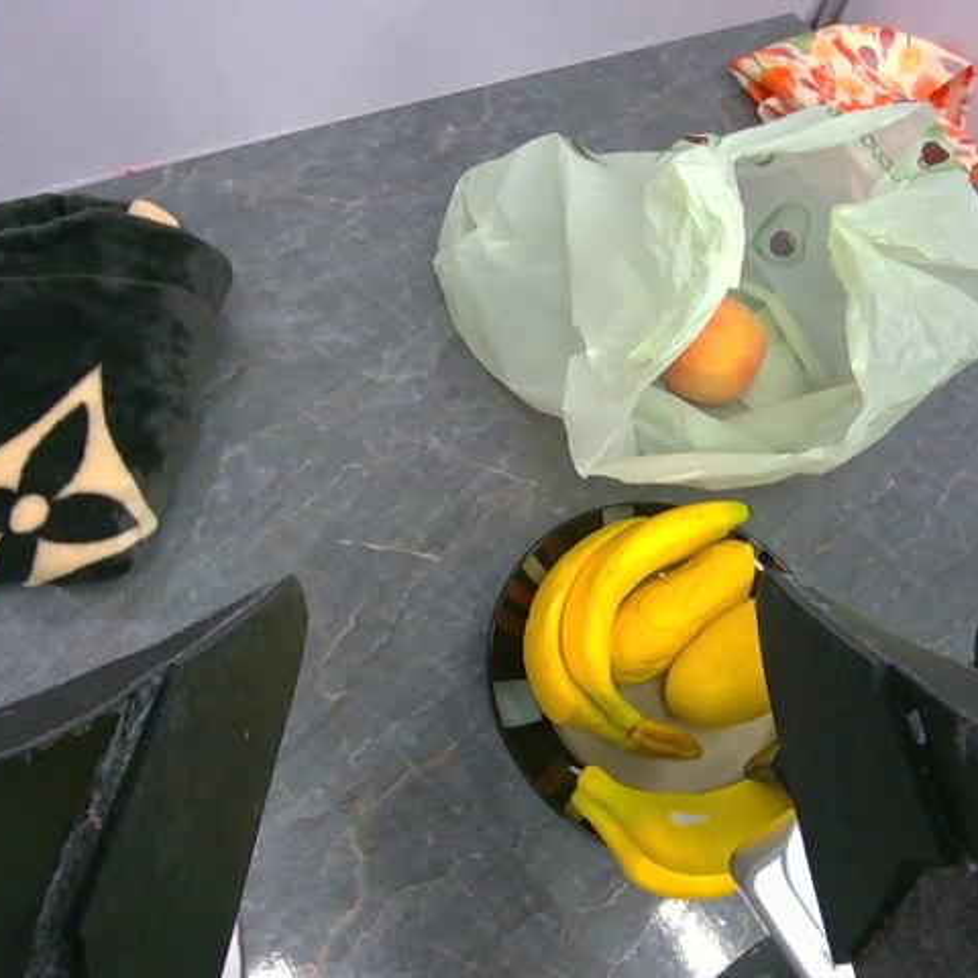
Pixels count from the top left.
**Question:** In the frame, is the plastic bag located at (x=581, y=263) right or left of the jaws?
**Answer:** Right.

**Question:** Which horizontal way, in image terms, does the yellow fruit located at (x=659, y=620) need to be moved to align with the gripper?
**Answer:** Left.

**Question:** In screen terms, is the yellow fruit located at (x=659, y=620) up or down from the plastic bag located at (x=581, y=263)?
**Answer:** Down.

